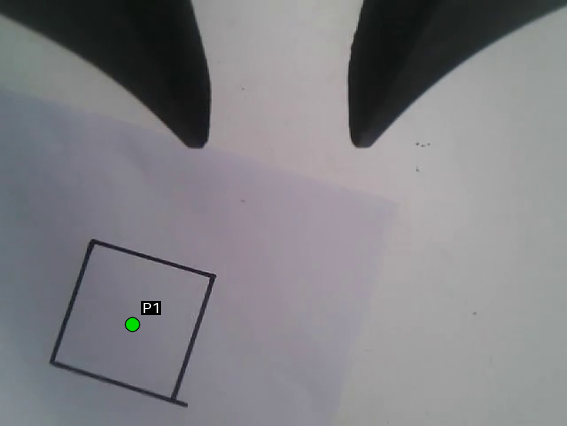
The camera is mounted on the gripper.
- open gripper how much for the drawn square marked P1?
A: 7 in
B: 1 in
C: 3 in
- C: 3 in
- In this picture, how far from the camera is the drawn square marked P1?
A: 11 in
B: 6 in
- A: 11 in
